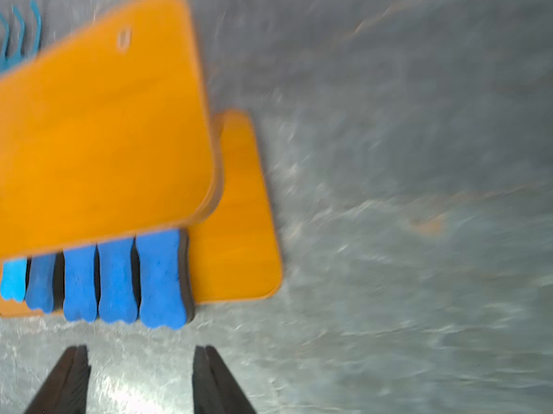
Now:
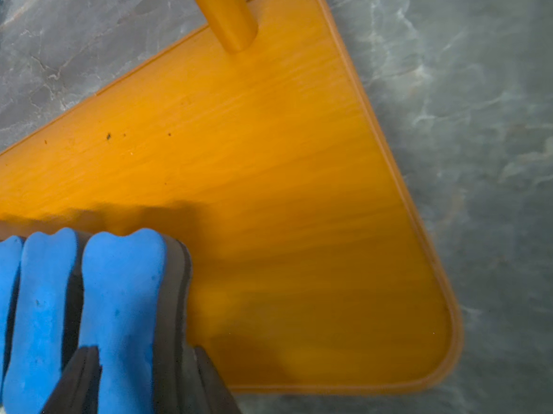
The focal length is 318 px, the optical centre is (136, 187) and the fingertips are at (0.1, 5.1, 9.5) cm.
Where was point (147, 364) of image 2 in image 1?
[177, 283]
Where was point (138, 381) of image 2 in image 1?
[173, 291]
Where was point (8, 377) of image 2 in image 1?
[101, 302]
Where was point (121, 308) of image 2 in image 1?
[161, 261]
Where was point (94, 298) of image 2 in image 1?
[146, 259]
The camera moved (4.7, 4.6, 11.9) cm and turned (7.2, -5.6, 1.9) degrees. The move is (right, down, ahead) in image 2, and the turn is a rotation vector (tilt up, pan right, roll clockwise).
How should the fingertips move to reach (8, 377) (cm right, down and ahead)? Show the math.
Same point in image 1: (101, 302)
Lens distortion: small
Without the rotation = (101, 302) rotated by (-7.2, 5.6, -1.9) degrees = (136, 349)
Disparity in x = 136 - 8 = 128 px
Pixels from centre = 136 - 136 = 0 px
Depth = (focal length * move right - pixels from centre * move ahead) / disparity = (318 * 4.7 - 0 * 11.9) / 128 = (1494.6 - 0) / 128 = 1494.6 / 128 = 11.7 cm
Right of the camera: about -4.7 cm
Down from the camera: about 6.6 cm
Offset = (right, down, depth) - fingertips = (-4.7, 6.6, 11.7) - (0.1, 5.1, 9.5) = (-4.8, 1.5, 2.2) cm
Between the fingers? no
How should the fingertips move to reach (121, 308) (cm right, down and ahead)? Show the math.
Same point in image 1: (161, 261)
Lens distortion: small
Without the rotation = (161, 261) rotated by (-7.2, 5.6, -1.9) degrees = (198, 304)
Disparity in x = 198 - 121 = 77 px
Pixels from centre = 198 - 136 = 62 px
Depth = (focal length * move right - pixels from centre * move ahead) / disparity = (318 * 4.7 - 62 * 11.9) / 77 = (1494.6 - 737.8) / 77 = 756.8 / 77 = 9.8 cm
Right of the camera: about -0.4 cm
Down from the camera: about 3.5 cm
Offset = (right, down, depth) - fingertips = (-0.4, 3.5, 9.8) - (0.1, 5.1, 9.5) = (-0.5, -1.6, 0.3) cm
Between the fingers? maybe
